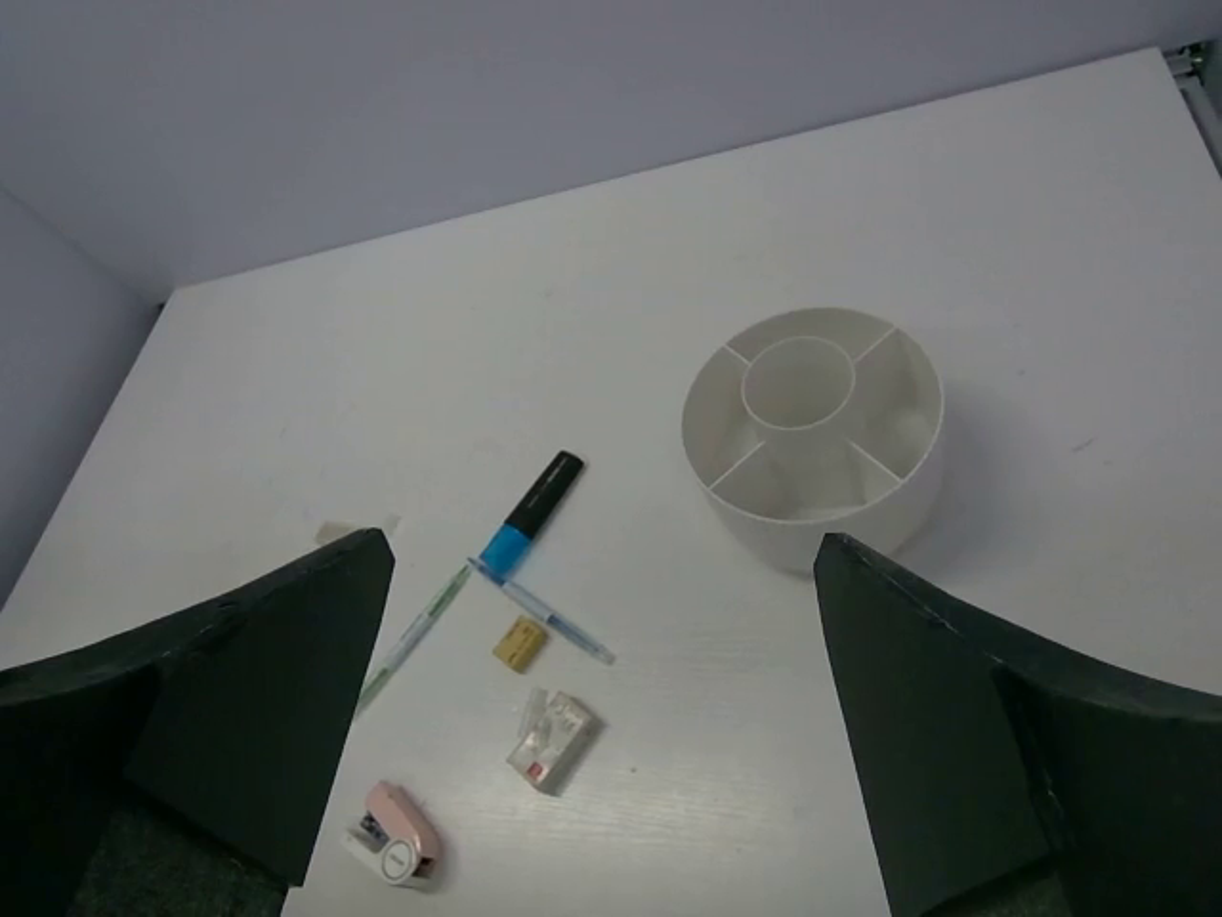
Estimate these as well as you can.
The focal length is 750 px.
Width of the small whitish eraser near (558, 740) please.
Close to 4 cm.

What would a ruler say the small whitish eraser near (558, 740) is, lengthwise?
Looks like 6 cm.

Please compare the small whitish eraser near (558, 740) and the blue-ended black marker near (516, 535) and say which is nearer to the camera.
Should be the small whitish eraser.

